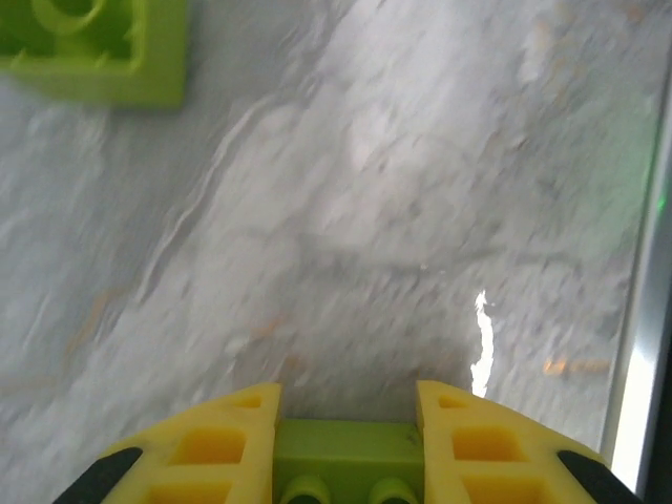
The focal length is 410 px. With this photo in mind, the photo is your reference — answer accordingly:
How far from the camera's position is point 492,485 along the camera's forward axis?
56 millimetres

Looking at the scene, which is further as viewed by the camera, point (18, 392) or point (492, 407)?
point (18, 392)

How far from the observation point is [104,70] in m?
0.078

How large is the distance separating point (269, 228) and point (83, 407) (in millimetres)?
63

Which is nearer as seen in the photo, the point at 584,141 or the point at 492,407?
the point at 492,407

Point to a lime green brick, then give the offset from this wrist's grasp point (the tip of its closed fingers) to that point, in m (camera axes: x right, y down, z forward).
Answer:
[341,454], offset (-0.001, 0.003, -0.016)

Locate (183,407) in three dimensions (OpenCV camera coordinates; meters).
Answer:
(-0.038, 0.037, 0.099)

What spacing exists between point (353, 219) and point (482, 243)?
3.1 cm

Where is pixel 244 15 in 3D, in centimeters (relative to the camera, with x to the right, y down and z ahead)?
(-2.4, -5.8, 9.9)

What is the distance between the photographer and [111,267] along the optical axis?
0.327ft

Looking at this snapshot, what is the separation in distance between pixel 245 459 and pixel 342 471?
0.019 m

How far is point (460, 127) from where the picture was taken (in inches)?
3.82

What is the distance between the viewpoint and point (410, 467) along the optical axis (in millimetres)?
75

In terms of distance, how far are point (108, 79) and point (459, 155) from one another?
7.6 cm

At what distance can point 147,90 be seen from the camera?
0.087 m

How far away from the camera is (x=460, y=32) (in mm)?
97

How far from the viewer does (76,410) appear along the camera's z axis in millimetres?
100
